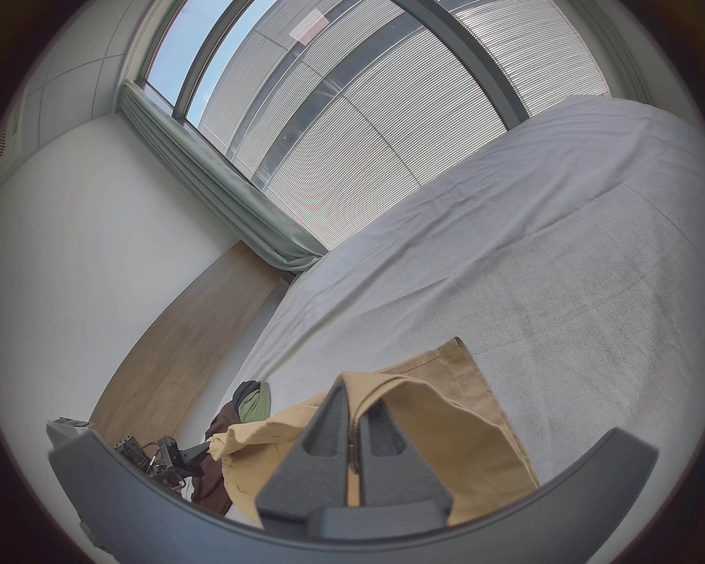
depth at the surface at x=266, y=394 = 436 millimeters.
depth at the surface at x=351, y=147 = 868 millimeters.
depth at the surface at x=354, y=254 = 766 millimeters.
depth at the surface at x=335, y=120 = 788 millimeters.
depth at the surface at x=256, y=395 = 428 millimeters.
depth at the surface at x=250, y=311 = 1029 millimeters.
